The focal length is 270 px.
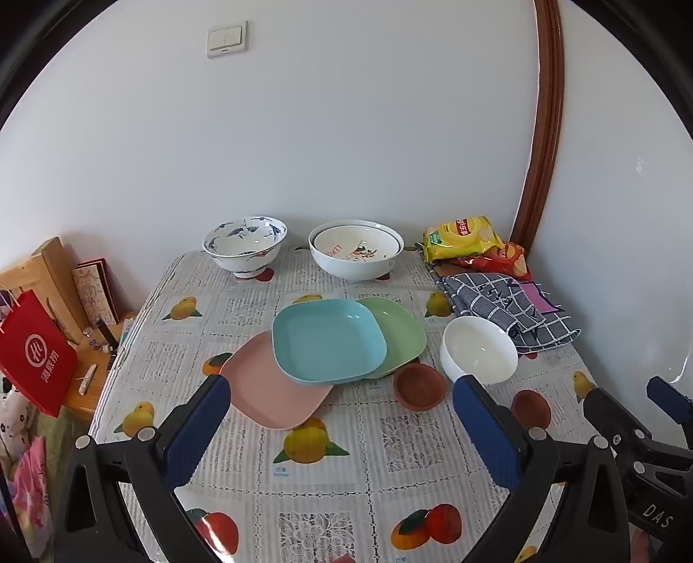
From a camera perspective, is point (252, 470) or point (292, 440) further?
point (292, 440)

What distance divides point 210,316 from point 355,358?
0.275 metres

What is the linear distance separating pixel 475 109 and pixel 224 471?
0.850 meters

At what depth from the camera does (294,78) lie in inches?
16.16

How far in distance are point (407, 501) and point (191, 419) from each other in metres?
0.270

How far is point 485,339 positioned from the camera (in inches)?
14.58

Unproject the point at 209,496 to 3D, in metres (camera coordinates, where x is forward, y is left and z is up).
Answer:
(0.215, 0.151, -0.221)

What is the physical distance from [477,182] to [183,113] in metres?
0.754

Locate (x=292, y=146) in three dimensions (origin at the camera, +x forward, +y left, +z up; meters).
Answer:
(0.511, 0.110, 0.345)

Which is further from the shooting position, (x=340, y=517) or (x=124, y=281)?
(x=124, y=281)

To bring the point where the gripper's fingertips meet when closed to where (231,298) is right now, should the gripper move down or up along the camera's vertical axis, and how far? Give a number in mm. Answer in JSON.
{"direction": "up", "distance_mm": 42}

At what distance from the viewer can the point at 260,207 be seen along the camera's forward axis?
587 millimetres

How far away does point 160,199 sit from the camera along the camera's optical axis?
0.524 meters

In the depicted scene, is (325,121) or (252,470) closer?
(252,470)

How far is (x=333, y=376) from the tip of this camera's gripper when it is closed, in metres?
0.207

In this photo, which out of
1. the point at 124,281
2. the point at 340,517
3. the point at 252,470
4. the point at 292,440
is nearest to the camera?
the point at 340,517

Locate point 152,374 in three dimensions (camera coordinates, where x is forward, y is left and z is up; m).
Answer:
(0.331, 0.299, -0.115)

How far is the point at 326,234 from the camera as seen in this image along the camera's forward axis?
586 millimetres

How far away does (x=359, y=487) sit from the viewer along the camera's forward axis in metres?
0.244

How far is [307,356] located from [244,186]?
0.434 meters

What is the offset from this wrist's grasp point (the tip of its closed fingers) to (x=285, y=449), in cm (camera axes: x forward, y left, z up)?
(14.6, 6.7, -14.0)

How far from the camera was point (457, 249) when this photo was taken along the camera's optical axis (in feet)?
1.779

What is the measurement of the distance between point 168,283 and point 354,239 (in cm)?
44.6

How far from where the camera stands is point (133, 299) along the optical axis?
2.229ft

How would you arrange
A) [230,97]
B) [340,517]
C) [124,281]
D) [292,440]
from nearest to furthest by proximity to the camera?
1. [340,517]
2. [292,440]
3. [230,97]
4. [124,281]

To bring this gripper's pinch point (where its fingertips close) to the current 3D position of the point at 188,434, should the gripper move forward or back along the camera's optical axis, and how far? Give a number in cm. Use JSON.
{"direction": "back", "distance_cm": 6.1}

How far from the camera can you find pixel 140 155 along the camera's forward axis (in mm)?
443
